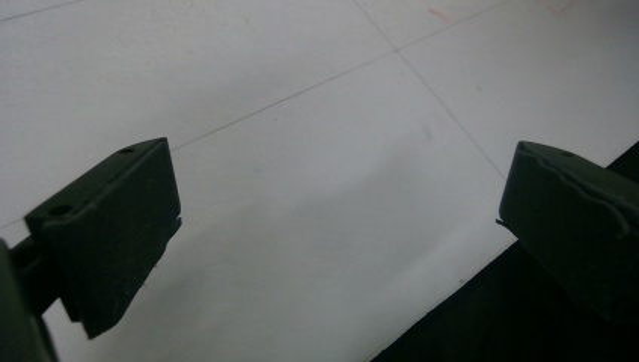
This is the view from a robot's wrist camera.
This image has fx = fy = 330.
Work out how much farther the surface at column 299, row 293 lies from the camera than the surface at column 582, row 183 does. I need it in cm. Digits only.
=> 5.5
Could you check which is nearer to the camera, the surface at column 279, row 240 or the surface at column 434, row 46?
=> surface at column 279, row 240
What is the Euclidean distance between the surface at column 279, row 240 and the surface at column 434, row 46 (cm)? Digits only.
=> 13.5
Is the surface at column 419, row 303 nearer the camera than the surface at column 401, row 151 is?
=> Yes.
Can you tell if the surface at column 382, row 223 is more than 9 cm away from the camera?
=> Yes.
